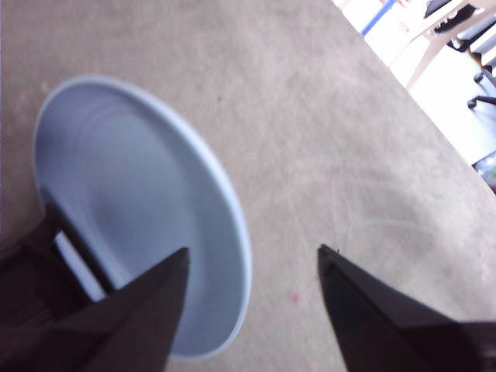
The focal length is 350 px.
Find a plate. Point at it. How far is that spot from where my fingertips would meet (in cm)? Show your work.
Where the fingertips would meet: pixel (256, 270), depth ≈ 12.3 cm
Plate: pixel (132, 194), depth ≈ 25.3 cm
Forward = object depth − fingertip depth = 25.3 − 12.3 = 13.0 cm
Right of the fingertips ≈ -8.8 cm
Down from the fingertips ≈ -2.4 cm
Distance = √(forward² + right² + down²) = √(13.0² + (-8.8)² + (-2.4)²) = 15.9 cm
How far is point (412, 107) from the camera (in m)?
0.65
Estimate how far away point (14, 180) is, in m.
0.32
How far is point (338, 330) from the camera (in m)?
0.11
